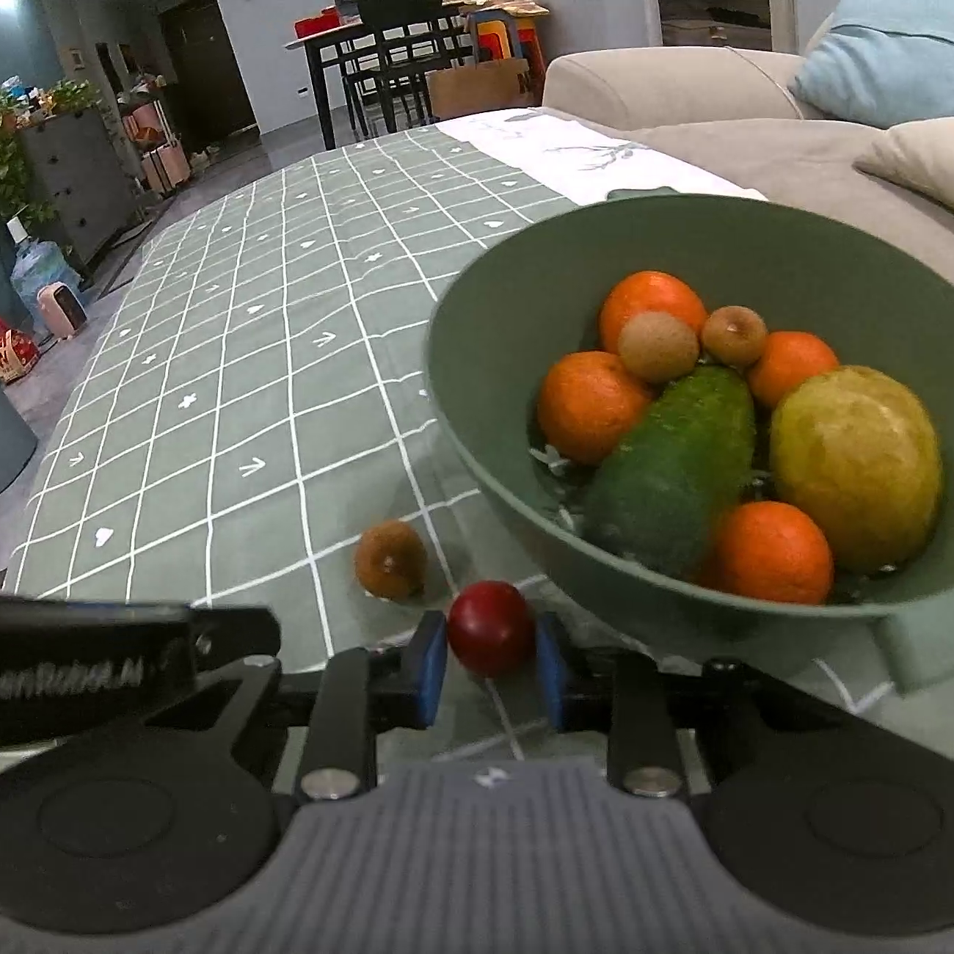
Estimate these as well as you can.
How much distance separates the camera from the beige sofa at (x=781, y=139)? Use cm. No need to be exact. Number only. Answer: 49
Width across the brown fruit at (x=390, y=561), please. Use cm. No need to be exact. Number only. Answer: 3
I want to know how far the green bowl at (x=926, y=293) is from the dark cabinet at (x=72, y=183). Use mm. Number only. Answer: 3328
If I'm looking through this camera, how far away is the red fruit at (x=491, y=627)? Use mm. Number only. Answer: 135
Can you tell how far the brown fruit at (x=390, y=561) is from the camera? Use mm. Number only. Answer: 180
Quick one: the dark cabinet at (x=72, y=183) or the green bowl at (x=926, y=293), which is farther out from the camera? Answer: dark cabinet
